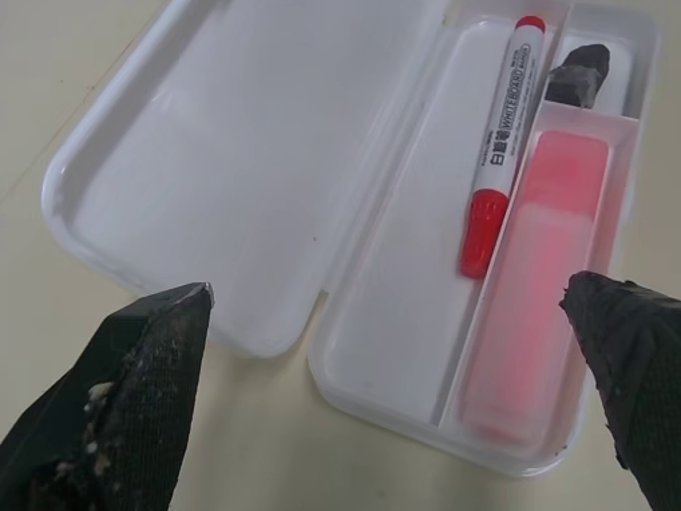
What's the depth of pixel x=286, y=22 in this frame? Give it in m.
~0.176 metres.

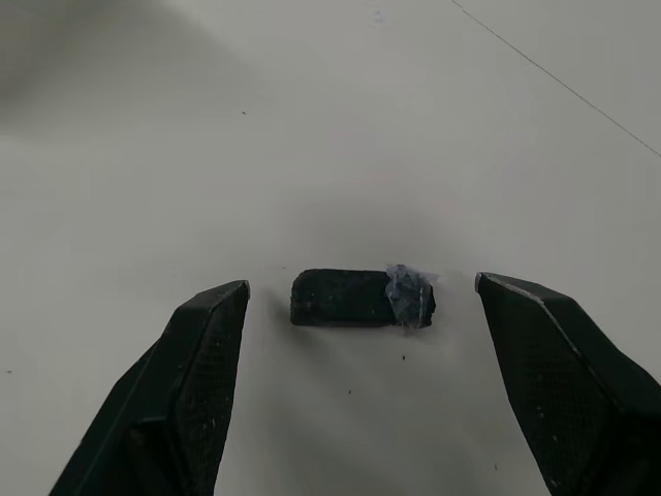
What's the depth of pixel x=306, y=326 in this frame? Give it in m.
~0.115 metres.

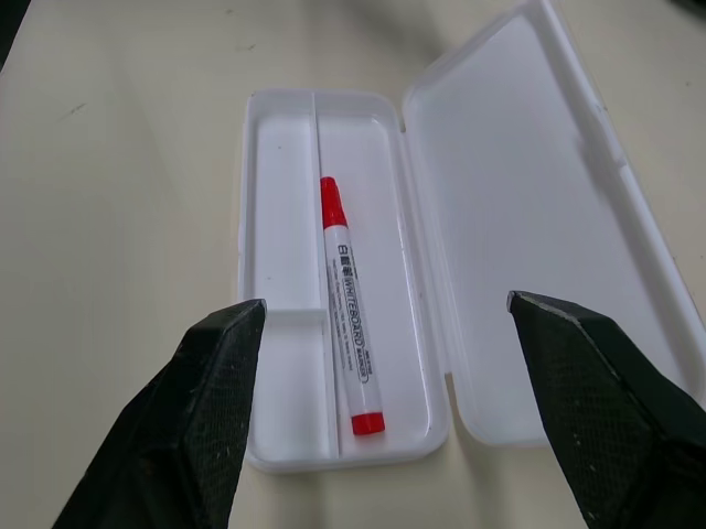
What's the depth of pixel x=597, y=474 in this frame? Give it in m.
~0.069 metres.

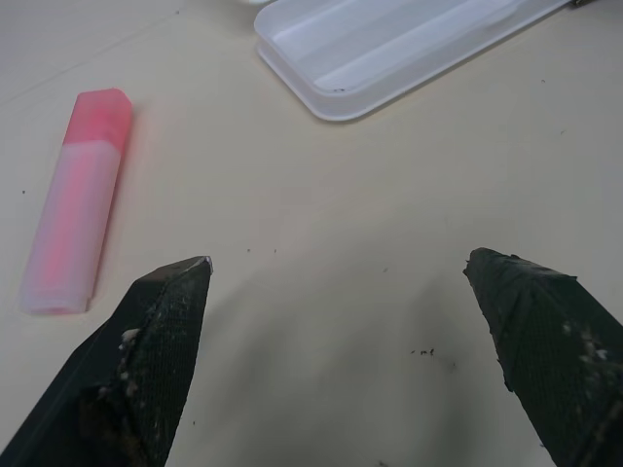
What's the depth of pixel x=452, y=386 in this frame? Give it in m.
~0.119 metres.

